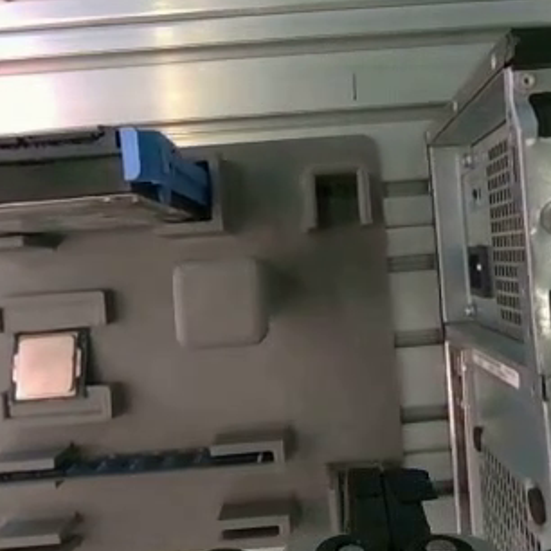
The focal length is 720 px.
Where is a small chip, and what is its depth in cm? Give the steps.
Pixel: (45, 366)
Edge pixels: (12, 368), (80, 364)
Size in the image = √((80 − 12)² + (368 − 364)²) = 68 px
True size ≈ 3.4 cm
Distance from the camera = focal length × true size ÷ size in the image = 720 × 3.4 ÷ 68 = 36.0 cm
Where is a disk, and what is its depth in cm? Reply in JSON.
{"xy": [20, 175], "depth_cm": 22.1}
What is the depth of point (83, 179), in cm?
22.1
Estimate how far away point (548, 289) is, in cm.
20.7
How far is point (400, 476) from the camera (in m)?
0.153
